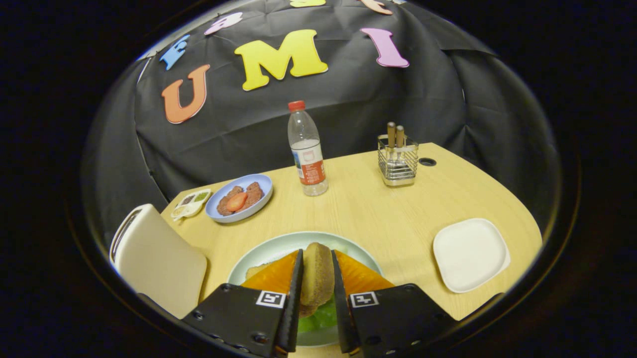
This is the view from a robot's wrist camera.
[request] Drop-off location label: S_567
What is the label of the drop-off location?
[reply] The drop-off location is labelled S_567.
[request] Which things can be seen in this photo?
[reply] A gripper, bread, plates of food, a plastic bottle, a wire basket, a white tray, a table and colourful letters on a black cloth are in view.
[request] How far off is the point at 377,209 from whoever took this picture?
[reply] 29.4 cm
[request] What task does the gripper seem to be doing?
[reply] Picking up or placing bread
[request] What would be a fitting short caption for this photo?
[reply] Gripper handling food at a table
